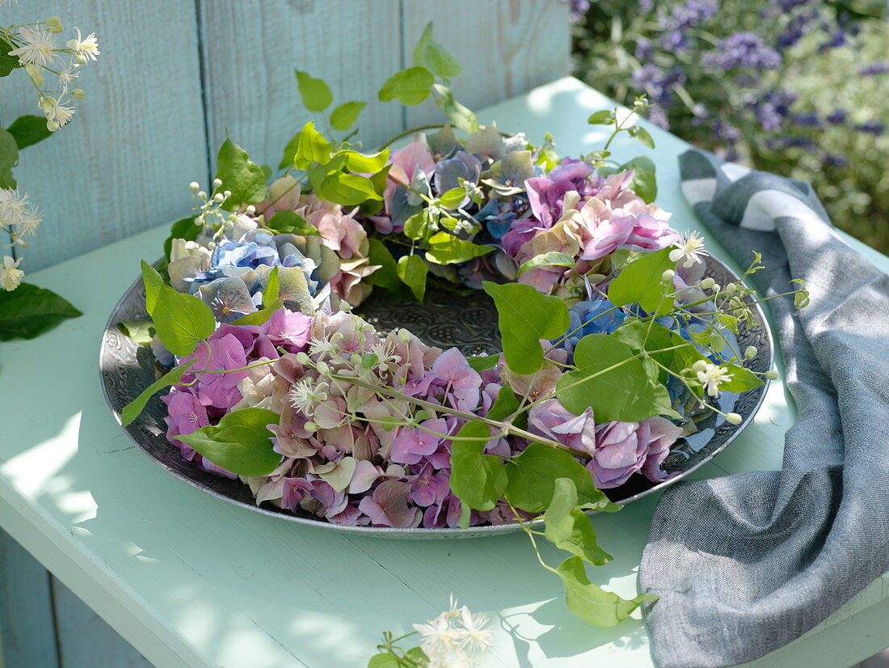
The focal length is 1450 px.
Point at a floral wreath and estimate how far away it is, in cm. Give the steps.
Location: (415, 397)
Opposite edges: (127, 327), (773, 375)
Span in the image = √((773 − 127)² + (375 − 327)²) = 648 px
Real span ≈ 36.9 cm
Distance from the camera = focal length × real span ÷ span in the image = 1450 × 36.9 ÷ 648 = 82.6 cm
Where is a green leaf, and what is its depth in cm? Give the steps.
Location: (611, 382)
Opposite edges: (575, 364), (670, 410)
Span in the image = √((670 − 575)² + (410 − 364)²) = 106 px
Real span ≈ 5.7 cm
Distance from the camera = focal length × real span ÷ span in the image = 1450 × 5.7 ÷ 106 = 78.0 cm
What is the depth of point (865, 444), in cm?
84.2
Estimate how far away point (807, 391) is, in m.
0.926
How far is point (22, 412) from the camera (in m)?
0.919
